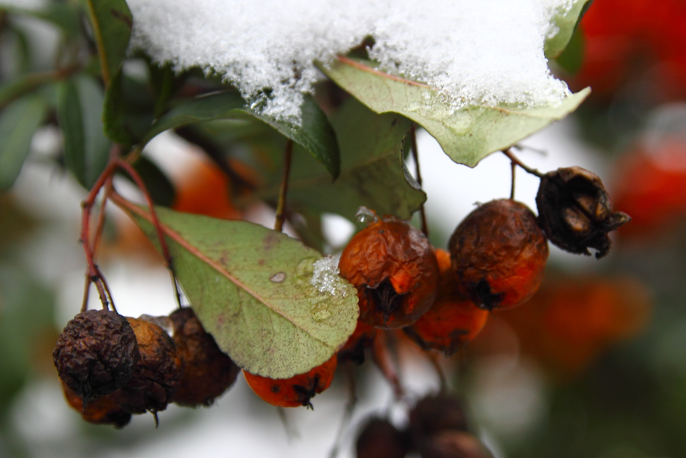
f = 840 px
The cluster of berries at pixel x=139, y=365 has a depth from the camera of 63 mm.
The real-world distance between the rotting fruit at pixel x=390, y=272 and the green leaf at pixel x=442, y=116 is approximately 12 mm.
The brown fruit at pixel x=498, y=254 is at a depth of 64 mm.
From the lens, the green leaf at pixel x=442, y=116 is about 60 mm away.
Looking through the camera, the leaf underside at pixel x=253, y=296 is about 65 mm away.
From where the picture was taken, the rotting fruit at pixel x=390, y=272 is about 63 mm away.
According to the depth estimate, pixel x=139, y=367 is 63 mm from the camera.
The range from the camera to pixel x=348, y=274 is 64 mm.
